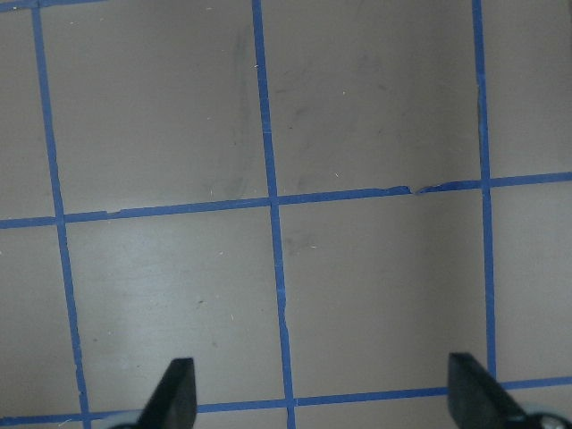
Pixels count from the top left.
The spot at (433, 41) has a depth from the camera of 446 millimetres.
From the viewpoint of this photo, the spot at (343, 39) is 447 millimetres away.
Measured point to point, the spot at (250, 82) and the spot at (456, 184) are 253 millimetres apart.
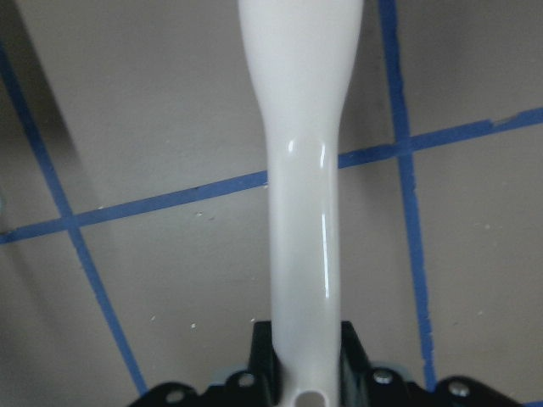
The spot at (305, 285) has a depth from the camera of 133 millimetres.
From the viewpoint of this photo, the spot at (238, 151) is 262 millimetres away.
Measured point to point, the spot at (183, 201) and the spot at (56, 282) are 127 millimetres apart.
